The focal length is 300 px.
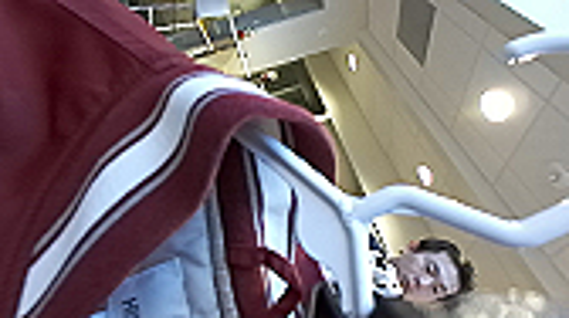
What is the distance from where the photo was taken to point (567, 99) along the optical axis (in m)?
1.612

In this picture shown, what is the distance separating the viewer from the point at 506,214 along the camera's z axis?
216.7 cm
